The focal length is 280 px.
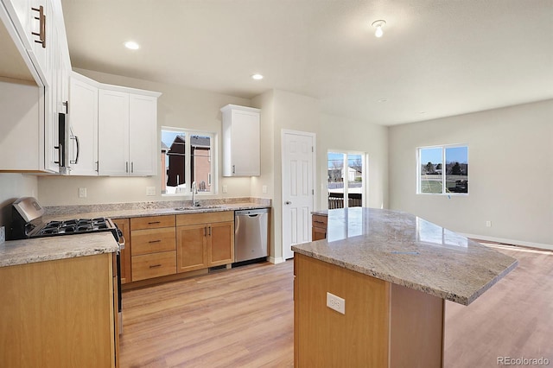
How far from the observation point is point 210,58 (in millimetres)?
3213

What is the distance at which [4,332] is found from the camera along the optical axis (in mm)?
1387

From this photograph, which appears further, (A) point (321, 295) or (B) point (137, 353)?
(B) point (137, 353)

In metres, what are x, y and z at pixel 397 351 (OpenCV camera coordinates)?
(0.53, 0.74, 1.25)

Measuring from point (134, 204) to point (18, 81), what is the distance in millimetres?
2637

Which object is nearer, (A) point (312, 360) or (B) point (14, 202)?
(A) point (312, 360)

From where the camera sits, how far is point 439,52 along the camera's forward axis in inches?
121

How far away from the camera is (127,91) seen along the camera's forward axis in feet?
11.3

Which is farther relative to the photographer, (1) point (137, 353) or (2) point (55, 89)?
(1) point (137, 353)

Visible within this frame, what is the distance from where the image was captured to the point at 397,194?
285 inches

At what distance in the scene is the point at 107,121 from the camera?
3.33 meters

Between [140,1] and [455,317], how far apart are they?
386 cm

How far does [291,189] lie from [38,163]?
3409 mm

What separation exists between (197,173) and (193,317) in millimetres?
2335

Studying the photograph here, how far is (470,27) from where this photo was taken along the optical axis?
2.57 metres

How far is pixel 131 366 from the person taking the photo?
1.96 m

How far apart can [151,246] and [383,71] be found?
3.60 m

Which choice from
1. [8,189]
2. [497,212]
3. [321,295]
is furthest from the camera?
[497,212]

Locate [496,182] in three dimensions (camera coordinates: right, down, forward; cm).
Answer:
(432, -3, 557)

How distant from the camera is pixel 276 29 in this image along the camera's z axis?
2.61 meters

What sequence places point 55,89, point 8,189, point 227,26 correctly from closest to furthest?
1. point 55,89
2. point 8,189
3. point 227,26

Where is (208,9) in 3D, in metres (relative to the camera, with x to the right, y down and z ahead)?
(-0.55, -1.42, 2.30)

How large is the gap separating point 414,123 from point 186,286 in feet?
20.4
